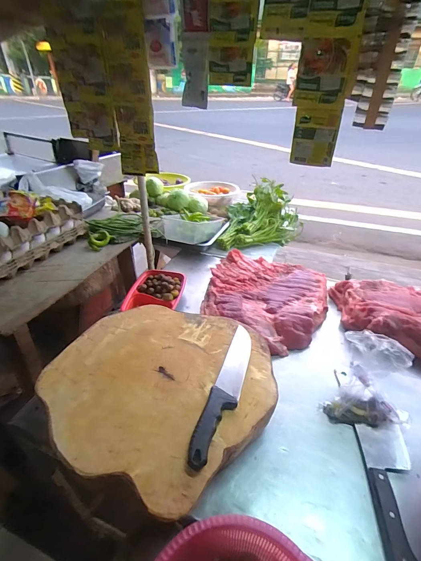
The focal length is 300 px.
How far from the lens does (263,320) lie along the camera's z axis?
2.534ft

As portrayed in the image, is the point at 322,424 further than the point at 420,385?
No

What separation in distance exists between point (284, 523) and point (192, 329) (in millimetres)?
373

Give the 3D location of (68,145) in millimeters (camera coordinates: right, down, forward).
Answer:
(-790, -752, 1659)

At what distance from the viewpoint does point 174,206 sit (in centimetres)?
123.6

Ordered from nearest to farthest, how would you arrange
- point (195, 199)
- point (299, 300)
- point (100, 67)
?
point (100, 67), point (299, 300), point (195, 199)

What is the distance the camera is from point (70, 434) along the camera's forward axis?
467mm

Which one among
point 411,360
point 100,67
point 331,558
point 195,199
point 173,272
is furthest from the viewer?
point 195,199

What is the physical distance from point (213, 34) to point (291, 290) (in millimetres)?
619

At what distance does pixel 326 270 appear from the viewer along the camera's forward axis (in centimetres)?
239.5

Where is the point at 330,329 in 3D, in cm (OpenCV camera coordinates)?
(32.6, 13.4, 81.4)

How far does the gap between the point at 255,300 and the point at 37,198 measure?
652 millimetres

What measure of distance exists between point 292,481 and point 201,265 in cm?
69.1

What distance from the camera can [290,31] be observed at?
0.533m

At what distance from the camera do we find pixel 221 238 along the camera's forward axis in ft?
3.733

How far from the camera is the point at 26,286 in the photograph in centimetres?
70.4

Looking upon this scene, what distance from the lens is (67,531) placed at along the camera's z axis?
3.655 feet

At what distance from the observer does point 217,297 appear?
0.821m

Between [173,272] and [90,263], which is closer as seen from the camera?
[90,263]

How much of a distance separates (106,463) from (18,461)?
3.154 feet

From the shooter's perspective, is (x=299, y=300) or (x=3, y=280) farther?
(x=299, y=300)

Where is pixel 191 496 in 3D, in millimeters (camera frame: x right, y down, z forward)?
(-26, 299, 413)

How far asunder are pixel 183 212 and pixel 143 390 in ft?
2.753
